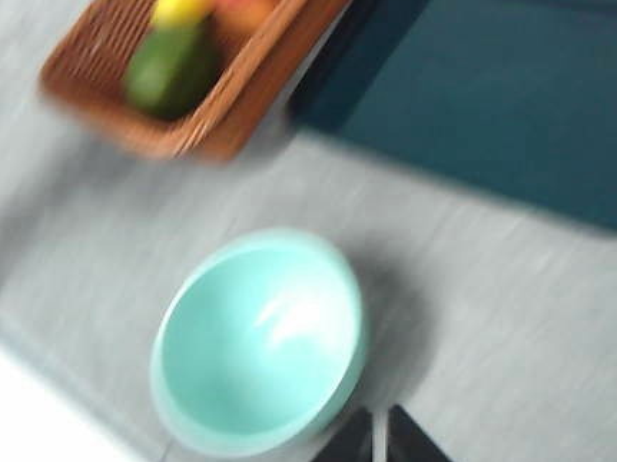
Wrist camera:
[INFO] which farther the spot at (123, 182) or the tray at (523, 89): the spot at (123, 182)
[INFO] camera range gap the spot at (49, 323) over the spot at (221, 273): 4.4 in
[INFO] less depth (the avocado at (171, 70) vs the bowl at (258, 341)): the bowl
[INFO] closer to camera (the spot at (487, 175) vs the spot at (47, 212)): the spot at (487, 175)
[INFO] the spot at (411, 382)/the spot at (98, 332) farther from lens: the spot at (98, 332)
